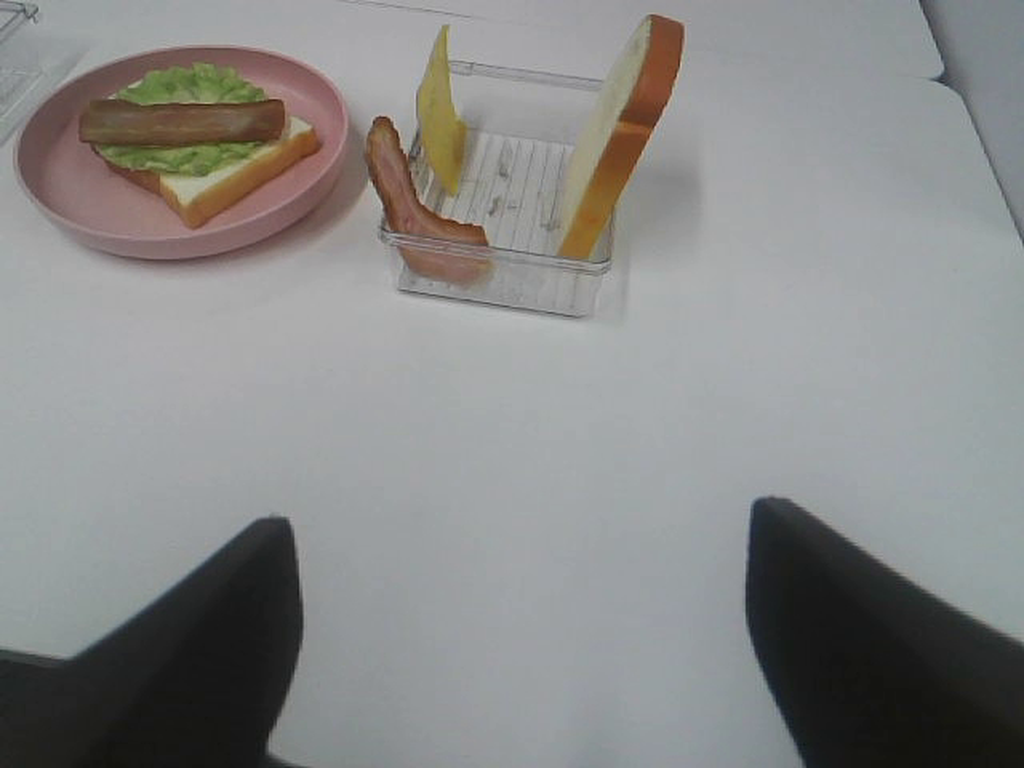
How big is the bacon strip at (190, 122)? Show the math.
Physical size ≈ 12.6 cm
Opposite edges: (79, 122), (284, 122)
Apparent size = 284 - 79 = 205 px
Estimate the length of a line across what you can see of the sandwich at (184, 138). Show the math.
Physical size ≈ 11.0 cm
Opposite edges: (125, 177), (262, 89)
Apparent size = sqrt((262 - 125)^2 + (177 - 89)^2) = 163 px
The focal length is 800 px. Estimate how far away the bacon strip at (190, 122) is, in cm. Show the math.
Depth = focal length * physical size / apparent size = 800 * 12.6 / 205 = 49.2 cm
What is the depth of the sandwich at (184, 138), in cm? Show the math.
Depth = focal length * physical size / apparent size = 800 * 11.0 / 163 = 54.0 cm
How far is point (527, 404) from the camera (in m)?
0.43
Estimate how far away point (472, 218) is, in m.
0.53
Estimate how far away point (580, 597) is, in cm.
36.3
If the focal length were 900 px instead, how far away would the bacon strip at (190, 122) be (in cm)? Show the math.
Depth = focal length * physical size / apparent size = 900 * 12.6 / 205 = 55.3 cm
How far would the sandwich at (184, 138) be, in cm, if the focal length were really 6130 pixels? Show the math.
Depth = focal length * physical size / apparent size = 6130 * 11.0 / 163 = 413.7 cm
